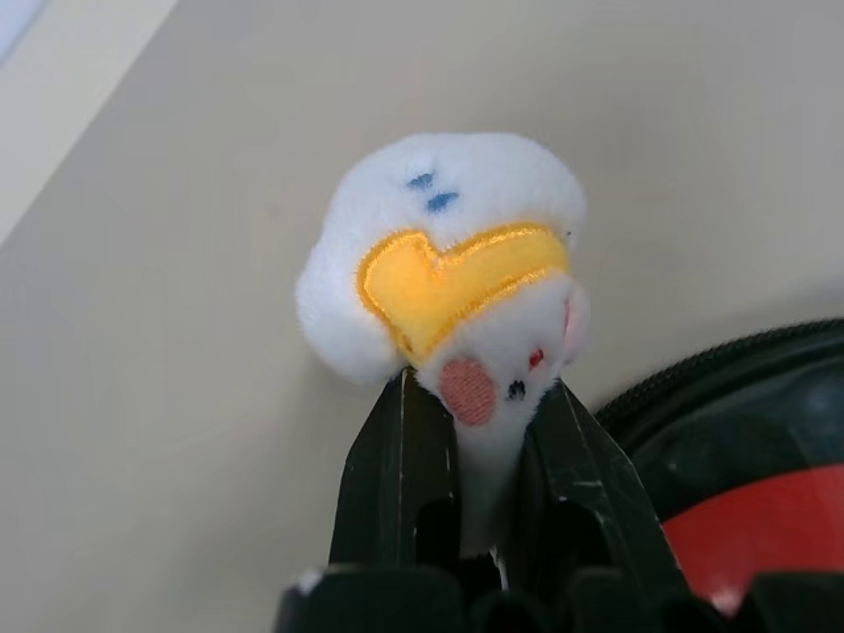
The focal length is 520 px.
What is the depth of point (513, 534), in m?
0.071
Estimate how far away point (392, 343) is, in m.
0.077
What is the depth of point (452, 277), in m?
0.072
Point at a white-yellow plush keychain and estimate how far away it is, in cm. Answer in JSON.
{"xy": [449, 252], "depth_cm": 7.4}
